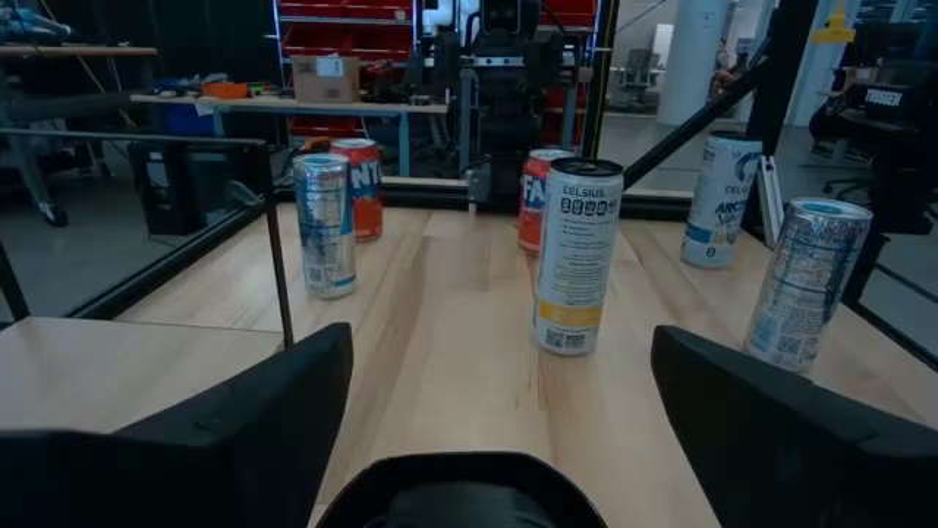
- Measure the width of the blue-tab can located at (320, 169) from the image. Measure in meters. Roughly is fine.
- Something like 0.05 m.
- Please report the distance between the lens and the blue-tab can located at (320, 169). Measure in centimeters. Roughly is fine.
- The depth is 44 cm.
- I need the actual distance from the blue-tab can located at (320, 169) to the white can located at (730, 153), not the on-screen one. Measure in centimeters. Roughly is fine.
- Looks like 44 cm.
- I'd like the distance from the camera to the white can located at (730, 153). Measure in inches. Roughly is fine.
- Somewhere near 21 in.
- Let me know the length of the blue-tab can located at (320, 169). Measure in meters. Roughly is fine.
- I make the blue-tab can located at (320, 169) about 0.14 m.
